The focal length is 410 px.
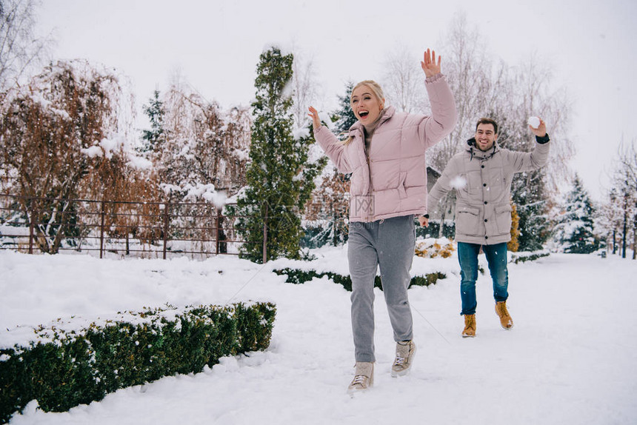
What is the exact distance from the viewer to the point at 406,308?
2670mm

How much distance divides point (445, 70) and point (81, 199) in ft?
56.7

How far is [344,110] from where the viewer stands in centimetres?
2103

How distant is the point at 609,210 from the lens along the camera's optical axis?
2877 cm

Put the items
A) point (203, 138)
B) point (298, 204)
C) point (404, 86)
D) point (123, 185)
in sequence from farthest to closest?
point (404, 86), point (203, 138), point (123, 185), point (298, 204)

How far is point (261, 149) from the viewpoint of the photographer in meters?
8.66

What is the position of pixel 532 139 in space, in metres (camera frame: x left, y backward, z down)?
(-11.66, -22.39, -3.97)

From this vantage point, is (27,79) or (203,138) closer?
(27,79)

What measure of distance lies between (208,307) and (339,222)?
1383 cm

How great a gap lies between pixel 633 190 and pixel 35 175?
86.9 feet

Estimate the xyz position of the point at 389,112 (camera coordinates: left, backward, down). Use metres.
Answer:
(-0.47, -2.74, -0.66)

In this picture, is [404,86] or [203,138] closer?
[203,138]

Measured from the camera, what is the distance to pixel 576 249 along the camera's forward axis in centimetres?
3238

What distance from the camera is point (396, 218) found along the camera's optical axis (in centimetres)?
262

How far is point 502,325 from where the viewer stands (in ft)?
12.8

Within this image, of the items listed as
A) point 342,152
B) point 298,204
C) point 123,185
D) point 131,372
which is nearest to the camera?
point 131,372

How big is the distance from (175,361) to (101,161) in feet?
34.4

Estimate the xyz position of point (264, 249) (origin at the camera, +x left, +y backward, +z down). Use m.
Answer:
(1.12, -8.47, 0.77)

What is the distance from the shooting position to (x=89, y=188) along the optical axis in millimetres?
11477

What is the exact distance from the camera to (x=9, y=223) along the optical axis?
9664mm

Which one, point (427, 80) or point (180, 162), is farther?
point (180, 162)

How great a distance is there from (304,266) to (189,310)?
4173 millimetres

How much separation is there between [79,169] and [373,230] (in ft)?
36.6
